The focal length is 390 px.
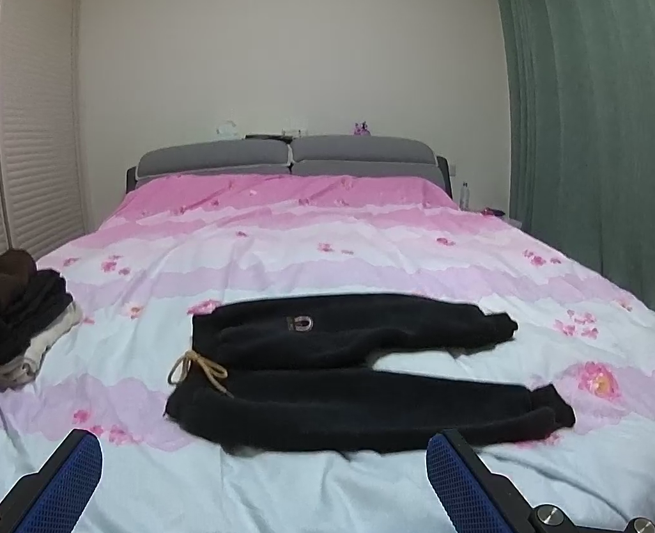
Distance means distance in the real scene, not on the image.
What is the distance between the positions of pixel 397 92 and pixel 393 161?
0.550 metres

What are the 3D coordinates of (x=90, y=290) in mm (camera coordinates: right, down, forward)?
(-525, 41, 763)

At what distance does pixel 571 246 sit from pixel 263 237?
68.84 inches

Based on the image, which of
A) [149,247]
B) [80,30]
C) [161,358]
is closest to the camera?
[161,358]

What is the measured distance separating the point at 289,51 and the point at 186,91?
2.317ft

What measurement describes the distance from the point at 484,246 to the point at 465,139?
170.6 centimetres

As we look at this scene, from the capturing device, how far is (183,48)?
2162mm

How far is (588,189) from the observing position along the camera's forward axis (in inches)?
68.34

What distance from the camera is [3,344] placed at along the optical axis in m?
0.427

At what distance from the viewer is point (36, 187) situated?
5.520ft

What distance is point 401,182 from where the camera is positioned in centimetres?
187.2

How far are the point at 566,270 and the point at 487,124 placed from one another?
1.912 m

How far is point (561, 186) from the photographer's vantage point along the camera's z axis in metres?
1.946

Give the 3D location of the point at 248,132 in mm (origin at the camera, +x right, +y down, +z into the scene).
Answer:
(-472, -856, 2361)

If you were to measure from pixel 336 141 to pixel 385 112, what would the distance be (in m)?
0.432

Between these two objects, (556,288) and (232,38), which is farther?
(232,38)

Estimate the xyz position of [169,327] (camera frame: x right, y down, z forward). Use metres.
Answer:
(-0.263, 0.100, 0.612)

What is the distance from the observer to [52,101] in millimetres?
1785

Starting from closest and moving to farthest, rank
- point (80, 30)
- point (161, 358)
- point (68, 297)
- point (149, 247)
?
point (161, 358)
point (68, 297)
point (149, 247)
point (80, 30)

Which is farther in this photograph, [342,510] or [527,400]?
[527,400]

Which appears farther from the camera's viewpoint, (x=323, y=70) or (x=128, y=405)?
(x=323, y=70)

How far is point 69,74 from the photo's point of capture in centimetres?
196.2

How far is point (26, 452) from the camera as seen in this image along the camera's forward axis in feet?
1.046
